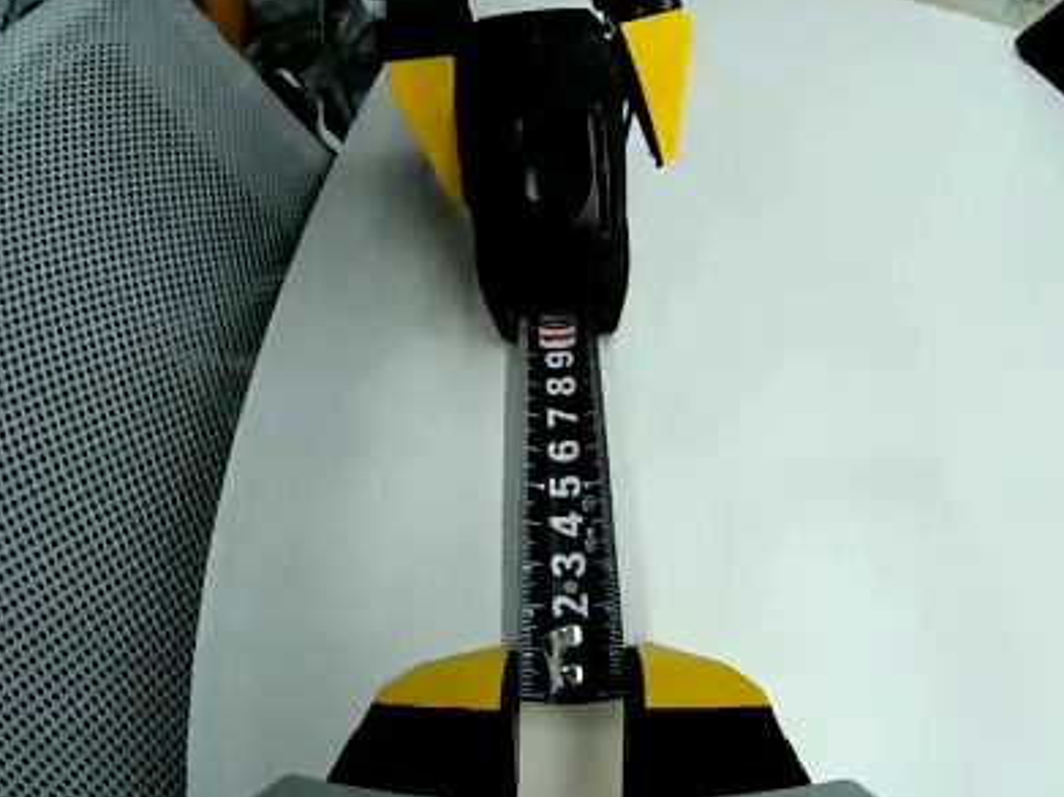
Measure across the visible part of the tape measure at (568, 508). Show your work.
Real size ≈ 2.2 cm
Endpoints: (518, 508), (610, 508)
Size in the image = 610 - 518 = 92 px
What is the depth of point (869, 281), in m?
0.189
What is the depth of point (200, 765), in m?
0.101
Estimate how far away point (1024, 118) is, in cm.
27.9
